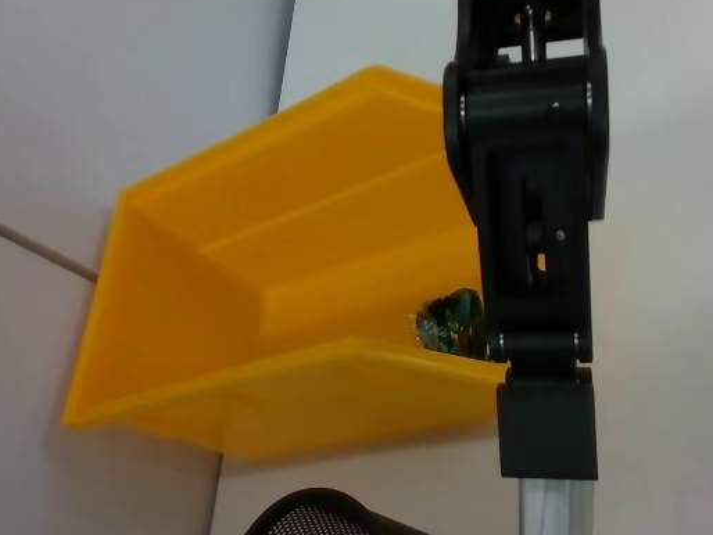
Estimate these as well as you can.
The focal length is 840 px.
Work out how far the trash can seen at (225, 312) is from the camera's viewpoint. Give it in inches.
19.9 inches.
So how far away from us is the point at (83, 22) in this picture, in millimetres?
514 millimetres.
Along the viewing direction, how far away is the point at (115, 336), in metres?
0.440 metres.
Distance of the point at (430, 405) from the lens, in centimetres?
36.9 centimetres.
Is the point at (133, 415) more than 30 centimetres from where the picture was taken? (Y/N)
Y.
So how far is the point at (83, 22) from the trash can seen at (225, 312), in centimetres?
19.6 centimetres.
